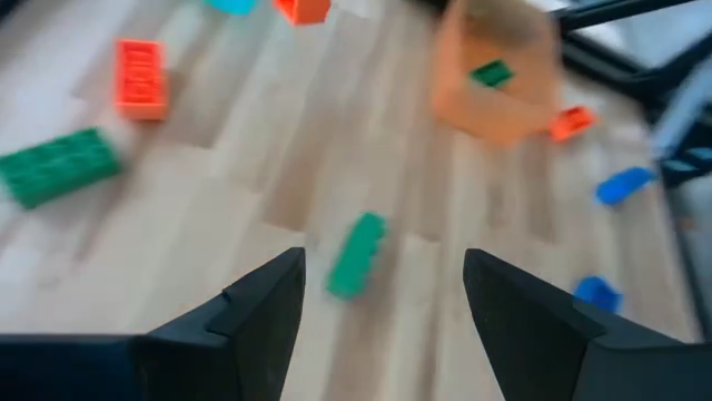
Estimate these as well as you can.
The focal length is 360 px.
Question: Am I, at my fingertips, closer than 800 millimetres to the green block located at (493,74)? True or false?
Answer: true

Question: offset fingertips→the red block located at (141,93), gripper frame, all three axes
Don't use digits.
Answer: one hundred eighty-two millimetres to the left, forty-one millimetres up, one hundred ninety-eight millimetres forward

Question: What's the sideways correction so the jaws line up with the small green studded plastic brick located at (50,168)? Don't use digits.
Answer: two hundred sixteen millimetres to the left

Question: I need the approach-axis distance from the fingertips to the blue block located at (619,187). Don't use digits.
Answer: three hundred thirteen millimetres

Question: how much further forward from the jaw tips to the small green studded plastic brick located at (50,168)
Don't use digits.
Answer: one hundred thirty-four millimetres

